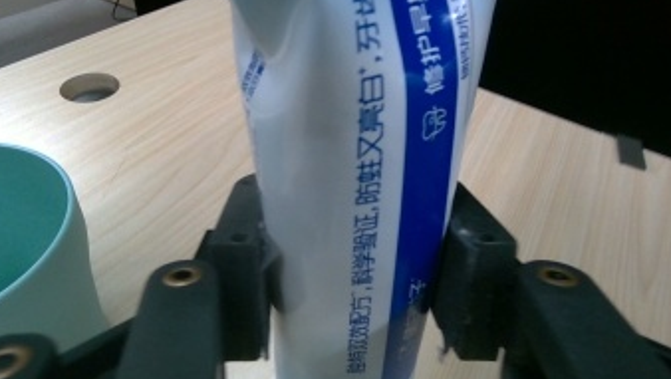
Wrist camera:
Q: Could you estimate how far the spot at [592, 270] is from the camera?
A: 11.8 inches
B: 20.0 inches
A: A
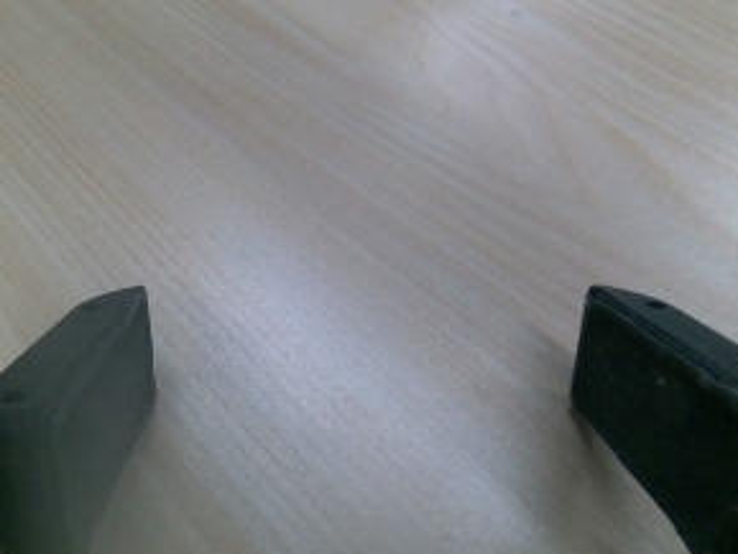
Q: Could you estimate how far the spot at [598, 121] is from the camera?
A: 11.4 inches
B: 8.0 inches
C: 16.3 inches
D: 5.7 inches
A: D
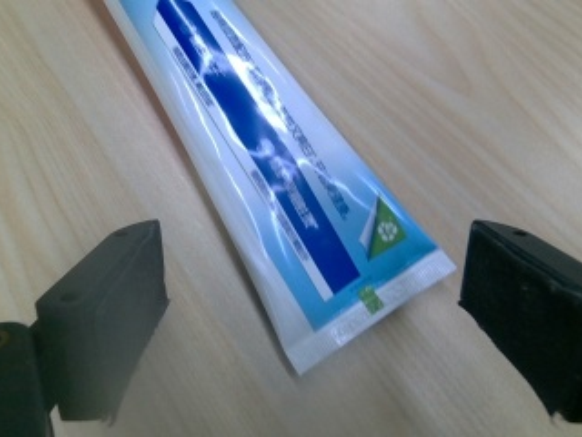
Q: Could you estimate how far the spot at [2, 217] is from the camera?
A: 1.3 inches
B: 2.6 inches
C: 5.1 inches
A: C
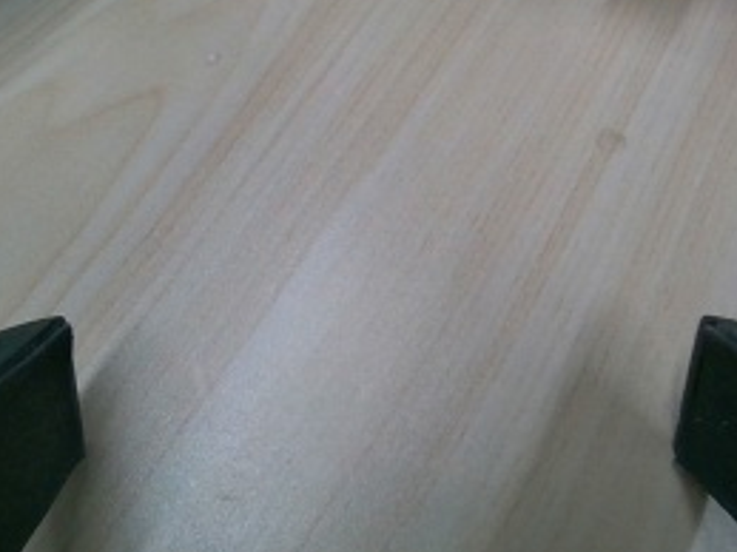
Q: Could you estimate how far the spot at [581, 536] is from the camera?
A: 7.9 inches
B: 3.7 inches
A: B
